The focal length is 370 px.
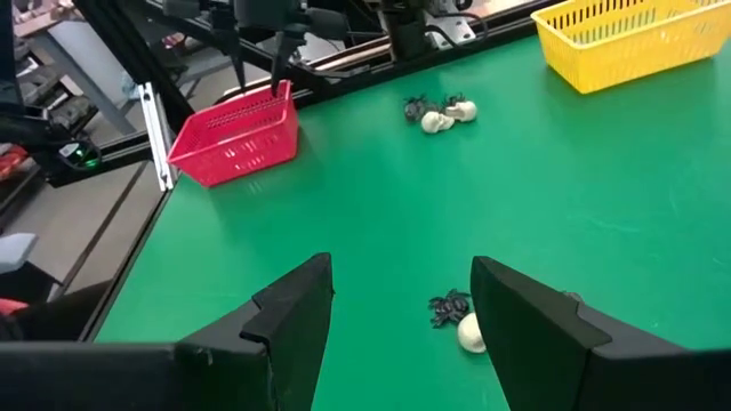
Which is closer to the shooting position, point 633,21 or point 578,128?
point 578,128

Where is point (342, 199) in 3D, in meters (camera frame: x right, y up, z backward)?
(-0.029, 0.008, -0.378)

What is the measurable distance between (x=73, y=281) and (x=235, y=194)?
1.914m

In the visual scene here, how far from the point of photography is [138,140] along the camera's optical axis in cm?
61.5

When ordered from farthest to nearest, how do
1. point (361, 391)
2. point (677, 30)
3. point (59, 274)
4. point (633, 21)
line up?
point (59, 274) > point (633, 21) > point (677, 30) > point (361, 391)

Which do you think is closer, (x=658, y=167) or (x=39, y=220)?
(x=658, y=167)

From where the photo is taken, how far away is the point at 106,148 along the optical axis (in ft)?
2.048

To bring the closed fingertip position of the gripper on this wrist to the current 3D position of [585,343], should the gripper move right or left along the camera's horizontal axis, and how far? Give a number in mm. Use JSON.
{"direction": "right", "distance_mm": 23}

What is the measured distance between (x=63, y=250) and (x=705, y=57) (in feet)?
8.734

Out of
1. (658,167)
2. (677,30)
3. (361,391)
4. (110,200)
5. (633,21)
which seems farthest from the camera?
(110,200)

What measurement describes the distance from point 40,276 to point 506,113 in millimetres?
2213

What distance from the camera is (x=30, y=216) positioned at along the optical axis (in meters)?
2.521

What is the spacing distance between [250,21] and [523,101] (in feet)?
0.964

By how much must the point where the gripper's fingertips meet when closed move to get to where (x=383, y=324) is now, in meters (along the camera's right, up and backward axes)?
(-0.002, -0.065, -0.153)

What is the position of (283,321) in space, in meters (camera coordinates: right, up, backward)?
(-0.016, -0.021, -0.067)

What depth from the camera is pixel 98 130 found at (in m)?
2.929

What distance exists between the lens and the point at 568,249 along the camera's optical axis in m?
0.259

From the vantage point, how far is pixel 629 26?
0.411 meters

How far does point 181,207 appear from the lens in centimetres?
46.3

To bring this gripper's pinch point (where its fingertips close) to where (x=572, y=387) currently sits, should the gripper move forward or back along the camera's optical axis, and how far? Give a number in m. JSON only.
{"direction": "back", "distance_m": 0.048}

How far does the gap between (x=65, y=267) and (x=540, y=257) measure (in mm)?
2371

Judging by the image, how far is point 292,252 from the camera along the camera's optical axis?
1.129 feet

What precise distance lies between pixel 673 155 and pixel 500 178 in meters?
0.130

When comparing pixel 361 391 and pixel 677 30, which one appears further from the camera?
pixel 677 30

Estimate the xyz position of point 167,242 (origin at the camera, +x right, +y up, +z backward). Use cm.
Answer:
(-23.2, -4.0, -41.9)

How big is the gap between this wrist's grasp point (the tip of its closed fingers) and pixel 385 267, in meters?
0.192

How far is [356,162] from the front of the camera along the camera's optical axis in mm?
416
